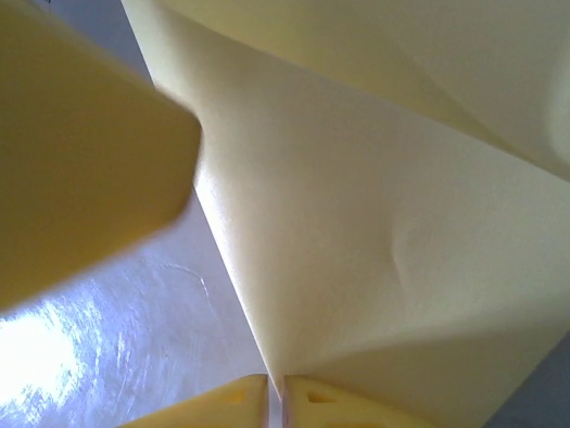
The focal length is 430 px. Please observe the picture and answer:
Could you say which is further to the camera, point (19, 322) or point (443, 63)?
point (19, 322)

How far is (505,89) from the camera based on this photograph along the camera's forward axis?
6.6 cm

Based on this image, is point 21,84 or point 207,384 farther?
point 207,384

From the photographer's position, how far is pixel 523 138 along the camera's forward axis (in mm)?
65

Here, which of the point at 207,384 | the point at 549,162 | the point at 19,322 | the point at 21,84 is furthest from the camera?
the point at 19,322

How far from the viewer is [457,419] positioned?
2.85 inches

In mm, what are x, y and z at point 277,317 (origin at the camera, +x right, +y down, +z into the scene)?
(-2, 22, 89)

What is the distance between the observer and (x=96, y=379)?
0.131m

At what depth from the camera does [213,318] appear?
4.01 inches

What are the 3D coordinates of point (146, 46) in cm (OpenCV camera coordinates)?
(-3.4, -4.1, 10.5)

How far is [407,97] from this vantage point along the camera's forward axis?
2.86 inches

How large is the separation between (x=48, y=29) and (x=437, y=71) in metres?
0.057

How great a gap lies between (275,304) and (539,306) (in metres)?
0.048

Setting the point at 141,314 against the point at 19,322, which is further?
the point at 19,322

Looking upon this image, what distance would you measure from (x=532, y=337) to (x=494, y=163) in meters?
0.028

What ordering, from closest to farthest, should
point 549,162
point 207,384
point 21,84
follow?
point 21,84 < point 549,162 < point 207,384

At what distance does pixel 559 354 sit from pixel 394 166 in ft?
0.128

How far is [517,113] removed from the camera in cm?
6.6

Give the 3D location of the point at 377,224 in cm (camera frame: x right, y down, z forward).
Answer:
(1.6, 0.2, 7.6)

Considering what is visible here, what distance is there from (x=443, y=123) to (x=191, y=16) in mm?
61

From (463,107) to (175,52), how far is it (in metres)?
0.065

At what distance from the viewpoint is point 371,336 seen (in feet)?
0.256

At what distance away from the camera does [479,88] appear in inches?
2.67
